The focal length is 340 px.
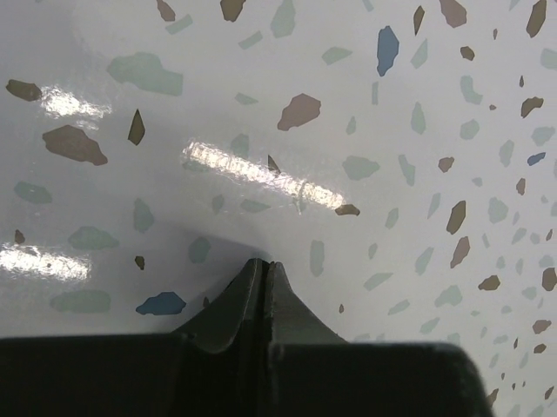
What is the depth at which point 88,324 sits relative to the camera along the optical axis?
13.7 centimetres

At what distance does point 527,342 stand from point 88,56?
12.71 inches

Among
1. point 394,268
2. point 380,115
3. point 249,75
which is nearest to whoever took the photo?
point 249,75

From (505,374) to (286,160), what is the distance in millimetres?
238

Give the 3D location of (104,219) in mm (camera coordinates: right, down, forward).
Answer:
(-70, 3, 131)

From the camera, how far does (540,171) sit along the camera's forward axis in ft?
0.707

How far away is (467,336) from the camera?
0.224 meters

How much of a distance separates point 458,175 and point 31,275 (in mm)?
209

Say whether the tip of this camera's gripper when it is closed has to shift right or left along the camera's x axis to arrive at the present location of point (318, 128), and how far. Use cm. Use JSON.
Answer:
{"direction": "right", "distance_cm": 2.4}

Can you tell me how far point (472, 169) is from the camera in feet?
0.636

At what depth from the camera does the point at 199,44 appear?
0.427ft

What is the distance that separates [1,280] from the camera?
0.402 feet

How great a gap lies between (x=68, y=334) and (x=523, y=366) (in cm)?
30.3

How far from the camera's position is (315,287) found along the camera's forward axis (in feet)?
0.565

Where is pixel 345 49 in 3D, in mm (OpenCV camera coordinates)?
(28, -73, 152)

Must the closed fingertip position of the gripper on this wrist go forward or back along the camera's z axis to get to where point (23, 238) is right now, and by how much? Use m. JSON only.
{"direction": "back", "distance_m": 0.026}

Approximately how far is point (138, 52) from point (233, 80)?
0.036 meters

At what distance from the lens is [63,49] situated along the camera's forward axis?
115 millimetres

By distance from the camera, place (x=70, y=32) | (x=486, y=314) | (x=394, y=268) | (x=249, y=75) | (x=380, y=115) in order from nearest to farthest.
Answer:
(x=70, y=32), (x=249, y=75), (x=380, y=115), (x=394, y=268), (x=486, y=314)

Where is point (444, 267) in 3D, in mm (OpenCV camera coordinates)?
(96, 34, 202)

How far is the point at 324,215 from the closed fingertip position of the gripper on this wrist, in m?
0.040

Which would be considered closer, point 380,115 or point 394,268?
point 380,115

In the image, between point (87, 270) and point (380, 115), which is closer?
point (87, 270)

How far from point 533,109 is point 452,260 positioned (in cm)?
10.3

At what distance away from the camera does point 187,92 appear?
0.132 metres

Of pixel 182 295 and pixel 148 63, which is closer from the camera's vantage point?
pixel 148 63

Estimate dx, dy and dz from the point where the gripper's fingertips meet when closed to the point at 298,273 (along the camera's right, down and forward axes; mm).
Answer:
(15, 6, 19)
